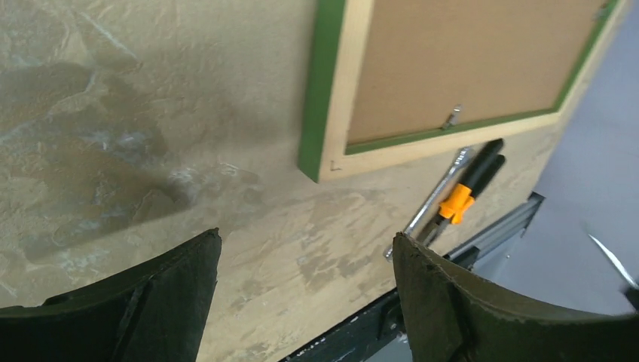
<question>Say the depth of point (573, 280). (in mm) Digits only.</question>
<answer>577</answer>
<question>Of point (466, 330) and point (391, 228), which one is farther from the camera?</question>
<answer>point (391, 228)</answer>
<question>In this picture, how far from the camera is point (484, 149)? (in mm) Digits only.</question>
<answer>317</answer>
<question>distance camera point (236, 199)
(in mm) Digits only.</question>
<answer>172</answer>
<question>Compared with point (616, 162), is point (323, 51) closer to the camera? Return a boolean.</question>
<answer>True</answer>
